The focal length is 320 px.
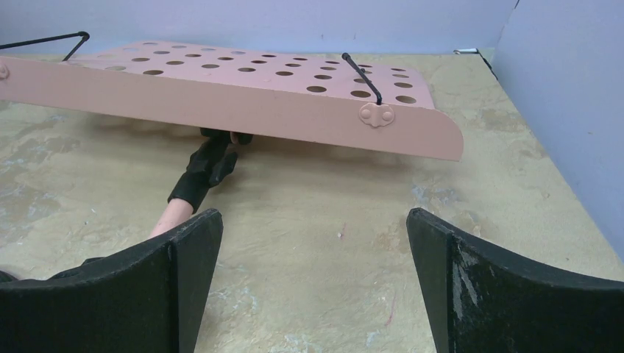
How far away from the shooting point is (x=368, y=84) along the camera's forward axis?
30.5 centimetres

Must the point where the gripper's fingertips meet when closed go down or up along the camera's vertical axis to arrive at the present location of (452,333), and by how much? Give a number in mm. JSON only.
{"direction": "down", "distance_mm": 34}

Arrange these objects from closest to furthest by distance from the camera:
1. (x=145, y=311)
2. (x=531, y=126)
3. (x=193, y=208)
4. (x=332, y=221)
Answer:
(x=145, y=311) → (x=193, y=208) → (x=332, y=221) → (x=531, y=126)

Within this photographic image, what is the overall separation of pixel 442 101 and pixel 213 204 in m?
0.30

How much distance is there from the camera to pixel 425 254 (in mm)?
126

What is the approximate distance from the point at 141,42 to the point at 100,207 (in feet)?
0.91

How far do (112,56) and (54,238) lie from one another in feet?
0.73

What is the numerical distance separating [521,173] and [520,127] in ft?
0.26

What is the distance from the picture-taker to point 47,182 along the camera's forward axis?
30.1 cm

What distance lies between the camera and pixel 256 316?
228 mm

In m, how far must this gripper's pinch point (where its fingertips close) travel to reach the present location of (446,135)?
0.12

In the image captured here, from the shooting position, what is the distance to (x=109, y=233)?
268 millimetres

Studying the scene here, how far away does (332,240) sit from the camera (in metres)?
0.27

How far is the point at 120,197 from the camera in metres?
0.29

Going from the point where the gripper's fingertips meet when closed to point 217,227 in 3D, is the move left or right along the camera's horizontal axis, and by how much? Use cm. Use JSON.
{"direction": "left", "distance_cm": 4.4}

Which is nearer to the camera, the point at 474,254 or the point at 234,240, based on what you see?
the point at 474,254

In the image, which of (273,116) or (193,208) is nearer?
(273,116)

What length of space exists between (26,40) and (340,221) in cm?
53.9

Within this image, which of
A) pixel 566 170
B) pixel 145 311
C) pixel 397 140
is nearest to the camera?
pixel 145 311

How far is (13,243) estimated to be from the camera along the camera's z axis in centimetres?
26.0

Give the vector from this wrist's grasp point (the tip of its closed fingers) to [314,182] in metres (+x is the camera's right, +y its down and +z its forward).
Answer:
(-0.002, -0.015, 0.159)

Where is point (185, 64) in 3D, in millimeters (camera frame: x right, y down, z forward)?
(-151, -134, 362)

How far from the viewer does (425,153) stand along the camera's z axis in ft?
0.72

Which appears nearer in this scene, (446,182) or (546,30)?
(446,182)

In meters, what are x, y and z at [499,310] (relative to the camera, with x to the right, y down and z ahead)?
(0.043, 0.031, 0.076)

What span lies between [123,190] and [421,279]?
28.1 cm

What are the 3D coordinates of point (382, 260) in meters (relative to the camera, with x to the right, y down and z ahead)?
(0.052, 0.064, 0.258)
